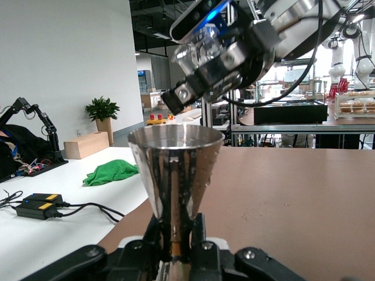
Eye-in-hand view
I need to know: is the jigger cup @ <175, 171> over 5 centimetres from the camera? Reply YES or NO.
YES

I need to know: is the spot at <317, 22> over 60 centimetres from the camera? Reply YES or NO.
NO

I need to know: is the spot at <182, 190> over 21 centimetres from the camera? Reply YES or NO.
NO

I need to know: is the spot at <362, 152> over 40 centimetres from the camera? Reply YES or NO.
YES

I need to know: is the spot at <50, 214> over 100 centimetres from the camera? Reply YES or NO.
NO

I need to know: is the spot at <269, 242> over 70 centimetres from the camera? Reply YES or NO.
NO

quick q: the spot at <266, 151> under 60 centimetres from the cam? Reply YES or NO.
NO

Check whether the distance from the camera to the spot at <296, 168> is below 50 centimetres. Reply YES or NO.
NO

